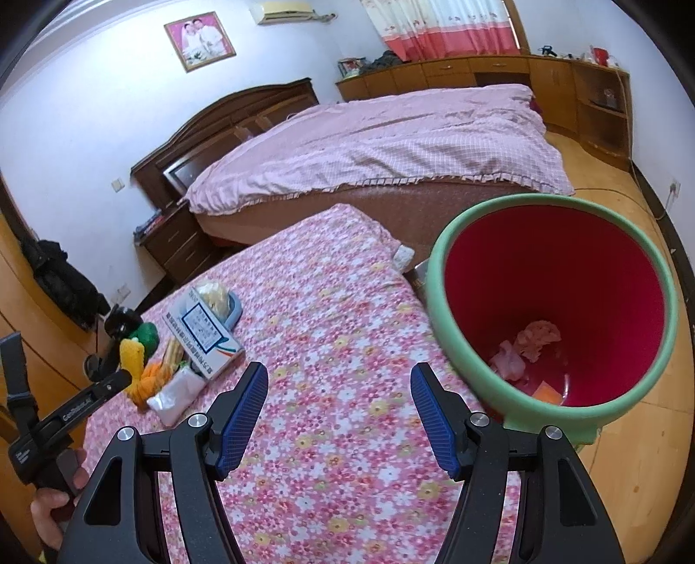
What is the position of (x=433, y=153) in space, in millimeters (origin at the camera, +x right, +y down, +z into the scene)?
(236, -370, 594)

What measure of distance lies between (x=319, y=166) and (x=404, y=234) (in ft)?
1.321

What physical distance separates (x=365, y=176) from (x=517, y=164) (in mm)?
427

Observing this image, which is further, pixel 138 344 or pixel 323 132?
pixel 323 132

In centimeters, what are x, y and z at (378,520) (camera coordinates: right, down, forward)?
(2.2, 13.4, 11.8)

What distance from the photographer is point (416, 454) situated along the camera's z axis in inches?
5.59

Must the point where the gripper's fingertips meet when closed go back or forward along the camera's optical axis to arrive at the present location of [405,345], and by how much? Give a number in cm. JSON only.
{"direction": "forward", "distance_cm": 6.7}

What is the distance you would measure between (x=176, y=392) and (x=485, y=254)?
0.360 meters

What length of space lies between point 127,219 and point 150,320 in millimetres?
1726

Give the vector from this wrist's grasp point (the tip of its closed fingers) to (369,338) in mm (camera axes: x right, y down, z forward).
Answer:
(21, -3, 86)

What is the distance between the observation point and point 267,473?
16.5 cm

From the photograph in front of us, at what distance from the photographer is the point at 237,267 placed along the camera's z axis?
1.303ft

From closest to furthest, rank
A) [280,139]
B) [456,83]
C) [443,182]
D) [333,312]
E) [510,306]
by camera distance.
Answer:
[333,312], [510,306], [443,182], [280,139], [456,83]

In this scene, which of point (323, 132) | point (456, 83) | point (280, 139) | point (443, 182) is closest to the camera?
point (443, 182)

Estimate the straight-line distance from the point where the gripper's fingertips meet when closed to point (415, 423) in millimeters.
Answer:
70

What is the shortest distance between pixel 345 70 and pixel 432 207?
10.935 feet

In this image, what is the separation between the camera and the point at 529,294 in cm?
31.4

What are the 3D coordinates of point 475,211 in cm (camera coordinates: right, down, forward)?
(13.6, -8.7, 24.0)

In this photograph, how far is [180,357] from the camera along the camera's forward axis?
273 mm

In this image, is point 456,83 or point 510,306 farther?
point 456,83

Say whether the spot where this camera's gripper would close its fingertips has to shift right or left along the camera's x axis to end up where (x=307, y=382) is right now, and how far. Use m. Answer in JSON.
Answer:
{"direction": "left", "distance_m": 0.029}

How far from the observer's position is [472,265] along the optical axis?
262 mm

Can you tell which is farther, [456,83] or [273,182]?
[456,83]

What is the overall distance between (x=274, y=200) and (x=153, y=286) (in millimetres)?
1472

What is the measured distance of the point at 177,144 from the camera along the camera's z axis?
1564 millimetres

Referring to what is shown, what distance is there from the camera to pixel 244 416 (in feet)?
0.257

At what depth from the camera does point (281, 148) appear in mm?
1473
